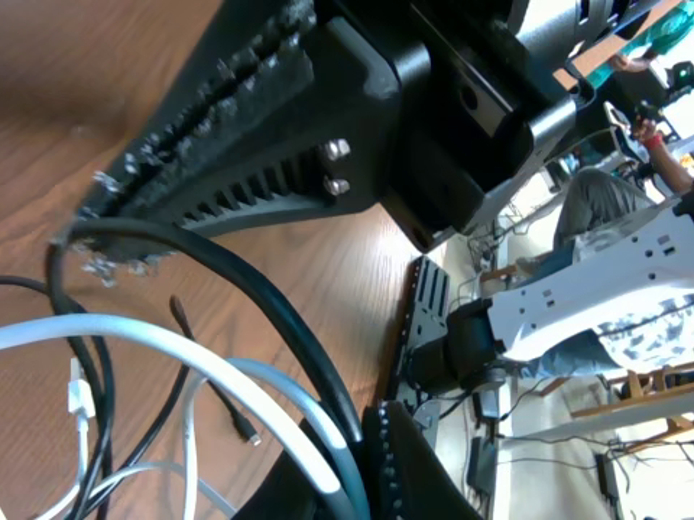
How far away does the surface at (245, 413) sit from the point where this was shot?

44.4 cm

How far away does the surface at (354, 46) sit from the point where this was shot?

9.7 cm

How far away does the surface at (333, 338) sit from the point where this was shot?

55.4 cm

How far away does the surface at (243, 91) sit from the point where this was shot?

10.1 cm

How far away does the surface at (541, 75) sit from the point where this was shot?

9.8 cm

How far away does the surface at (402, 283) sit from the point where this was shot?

68.4 cm

